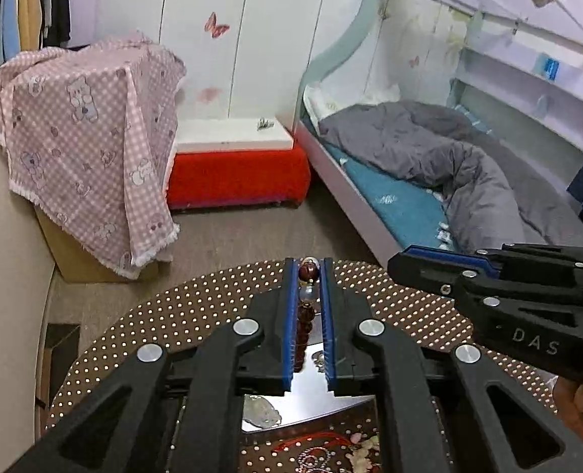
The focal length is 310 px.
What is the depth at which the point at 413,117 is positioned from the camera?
141.3 cm

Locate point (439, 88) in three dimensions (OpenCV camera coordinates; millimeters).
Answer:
(1021, -991, 1789)

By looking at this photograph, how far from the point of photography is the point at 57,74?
587 mm

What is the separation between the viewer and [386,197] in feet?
3.604

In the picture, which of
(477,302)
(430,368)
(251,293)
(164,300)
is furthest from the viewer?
(251,293)

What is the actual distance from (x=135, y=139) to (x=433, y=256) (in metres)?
0.809

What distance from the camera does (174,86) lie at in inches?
46.22

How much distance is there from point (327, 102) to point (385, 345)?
5.261 feet

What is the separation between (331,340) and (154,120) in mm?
1151

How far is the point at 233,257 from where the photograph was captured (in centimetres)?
134.4

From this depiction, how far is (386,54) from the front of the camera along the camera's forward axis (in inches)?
60.55

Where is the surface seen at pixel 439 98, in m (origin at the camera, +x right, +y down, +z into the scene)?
(1.034, -0.938, 1.844)

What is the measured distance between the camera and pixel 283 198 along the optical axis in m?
1.586

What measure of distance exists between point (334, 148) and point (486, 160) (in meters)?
0.678

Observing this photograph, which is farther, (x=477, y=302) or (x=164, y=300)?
(x=164, y=300)

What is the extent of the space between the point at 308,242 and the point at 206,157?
616 mm

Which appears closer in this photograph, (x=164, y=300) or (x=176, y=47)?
(x=164, y=300)

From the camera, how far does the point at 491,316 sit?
0.097 meters

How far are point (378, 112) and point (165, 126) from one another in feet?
3.343

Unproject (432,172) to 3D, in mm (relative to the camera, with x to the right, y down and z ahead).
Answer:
(558, -244, 1128)

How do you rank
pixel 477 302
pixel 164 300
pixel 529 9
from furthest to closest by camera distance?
pixel 529 9, pixel 164 300, pixel 477 302

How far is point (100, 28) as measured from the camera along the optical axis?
39.45 inches

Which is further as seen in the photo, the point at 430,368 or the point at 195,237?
the point at 195,237
